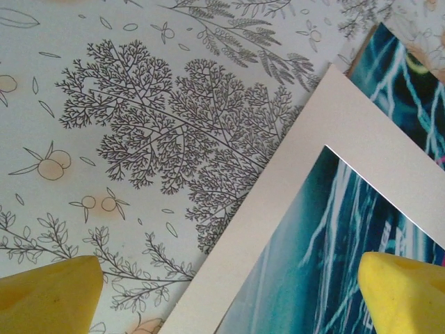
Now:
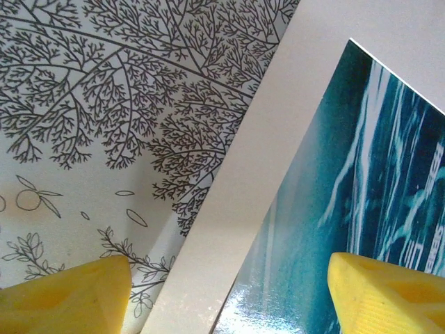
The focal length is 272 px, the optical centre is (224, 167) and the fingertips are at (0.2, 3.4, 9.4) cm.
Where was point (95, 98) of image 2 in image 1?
[163, 149]
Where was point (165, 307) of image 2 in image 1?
[183, 305]
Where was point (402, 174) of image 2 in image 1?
[360, 239]
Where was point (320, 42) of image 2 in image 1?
[307, 142]
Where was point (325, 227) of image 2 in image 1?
[303, 269]
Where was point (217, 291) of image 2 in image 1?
[222, 304]
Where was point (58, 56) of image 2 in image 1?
[148, 122]
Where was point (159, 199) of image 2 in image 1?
[188, 219]
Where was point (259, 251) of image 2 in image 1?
[255, 278]
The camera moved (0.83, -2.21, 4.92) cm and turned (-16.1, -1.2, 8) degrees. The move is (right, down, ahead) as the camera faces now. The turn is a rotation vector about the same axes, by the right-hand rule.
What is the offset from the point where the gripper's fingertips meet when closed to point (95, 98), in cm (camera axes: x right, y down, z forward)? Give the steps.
Same point in image 1: (163, 149)
Lens distortion: small
With the camera's turn undone = (163, 149) rotated by (16.1, 1.2, -8) degrees = (158, 78)
Parallax in x = 158 - 95 = 63 px
Pixels from centre = 158 - 224 = -66 px
Depth = (focal length * move right - pixels from centre * move ahead) / parallax = (272 * 0.83 - (-66) * 4.92) / 63 = (225.76 - (-324.72)) / 63 = 550.48 / 63 = 8.7 cm
Right of the camera = (x - centre x) * depth / focal length = (95 - 224) * 8.7 / 272 = -4.1 cm
Down from the camera = (y - centre y) * depth / focal length = (98 - 167) * 8.7 / 272 = -2.2 cm
Offset = (right, down, depth) - fingertips = (-4.1, -2.2, 8.7) - (0.2, 3.4, 9.4) = (-4.3, -5.6, -0.7) cm
Would the fingertips close on that exact spot? no
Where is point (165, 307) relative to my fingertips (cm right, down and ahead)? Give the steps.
Same point in image 1: (183, 305)
Lens distortion: small
With the camera's turn undone = (183, 305) rotated by (16.1, 1.2, -8) degrees = (205, 222)
Parallax in y = 222 - 307 = -85 px
Pixels from centre = 222 - 167 = 55 px
Depth = (focal length * move down - pixels from centre * move ahead) / parallax = (272 * (-2.21) - 55 * 4.92) / (-85) = (-601.12 - 270.6) / (-85) = -871.72 / (-85) = 10.3 cm
Right of the camera = (x - centre x) * depth / focal length = (165 - 224) * 10.3 / 272 = -2.2 cm
Down from the camera = (y - centre y) * depth / focal length = (307 - 167) * 10.3 / 272 = 5.3 cm
Offset = (right, down, depth) - fingertips = (-2.2, 5.3, 10.3) - (0.2, 3.4, 9.4) = (-2.4, 1.9, 0.9) cm
Would the fingertips close on that exact spot? no
